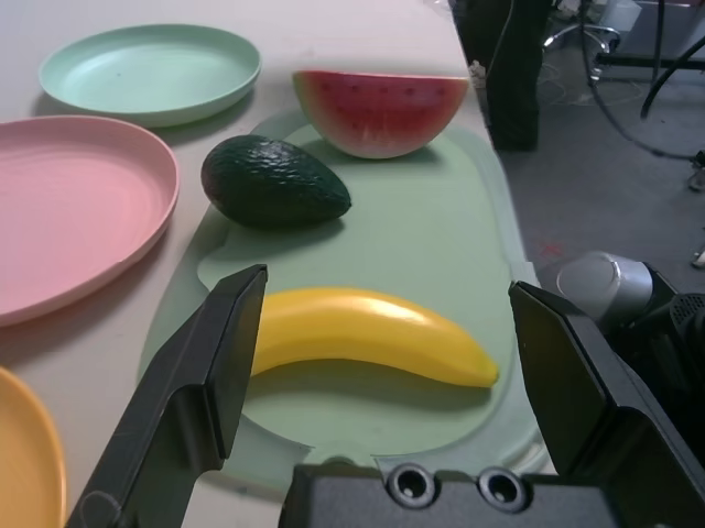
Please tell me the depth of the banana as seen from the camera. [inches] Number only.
7.6
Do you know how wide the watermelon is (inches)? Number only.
2.3
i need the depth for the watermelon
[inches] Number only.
12.1
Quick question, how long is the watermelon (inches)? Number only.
4.3
